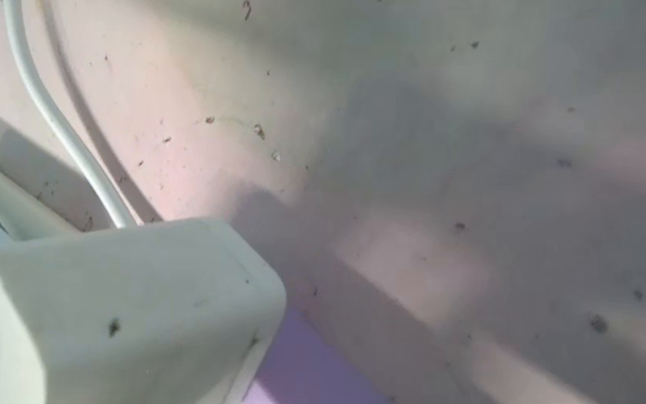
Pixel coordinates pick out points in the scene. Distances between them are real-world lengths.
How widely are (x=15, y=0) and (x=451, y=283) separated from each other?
0.702 feet

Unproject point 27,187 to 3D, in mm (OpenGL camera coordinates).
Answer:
(-143, 6, -235)

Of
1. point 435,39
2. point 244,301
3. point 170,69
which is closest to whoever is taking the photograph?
point 244,301

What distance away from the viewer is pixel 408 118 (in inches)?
5.16

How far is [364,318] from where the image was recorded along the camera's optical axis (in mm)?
141

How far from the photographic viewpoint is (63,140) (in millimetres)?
198

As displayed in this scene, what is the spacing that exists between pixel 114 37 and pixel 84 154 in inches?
1.71

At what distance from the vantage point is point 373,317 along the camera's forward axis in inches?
5.50

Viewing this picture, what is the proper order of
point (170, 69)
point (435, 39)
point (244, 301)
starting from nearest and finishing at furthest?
point (244, 301), point (435, 39), point (170, 69)

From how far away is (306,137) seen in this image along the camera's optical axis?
147 mm

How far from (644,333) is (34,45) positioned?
0.781 feet

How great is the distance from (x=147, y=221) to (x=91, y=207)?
0.119 feet

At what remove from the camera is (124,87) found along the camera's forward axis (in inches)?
7.42

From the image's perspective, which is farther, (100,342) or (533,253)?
(533,253)

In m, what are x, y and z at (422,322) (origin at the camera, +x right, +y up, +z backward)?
(0.022, -0.027, -0.133)

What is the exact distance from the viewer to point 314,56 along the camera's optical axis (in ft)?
0.470

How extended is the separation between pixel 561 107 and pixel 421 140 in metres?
0.028

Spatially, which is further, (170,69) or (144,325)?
(170,69)

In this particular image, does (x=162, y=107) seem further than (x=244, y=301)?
Yes

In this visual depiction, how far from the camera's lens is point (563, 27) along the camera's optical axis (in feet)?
0.372

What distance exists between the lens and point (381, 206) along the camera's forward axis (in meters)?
0.136

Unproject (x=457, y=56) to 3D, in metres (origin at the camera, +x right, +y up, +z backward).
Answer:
(0.028, 0.030, -0.124)
